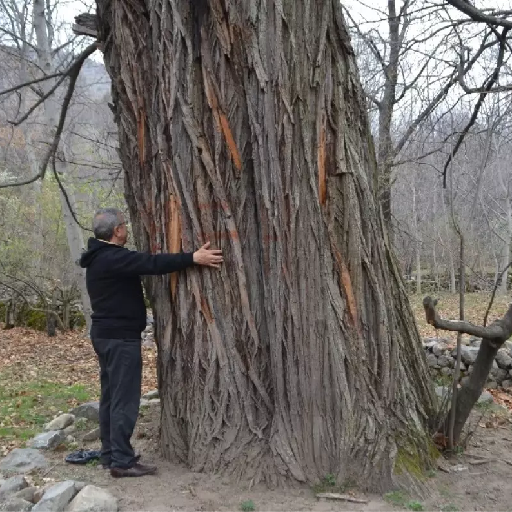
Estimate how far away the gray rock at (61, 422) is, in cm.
495.7
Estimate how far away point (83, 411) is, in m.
5.137
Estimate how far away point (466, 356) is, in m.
7.016
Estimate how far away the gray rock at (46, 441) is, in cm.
432.0
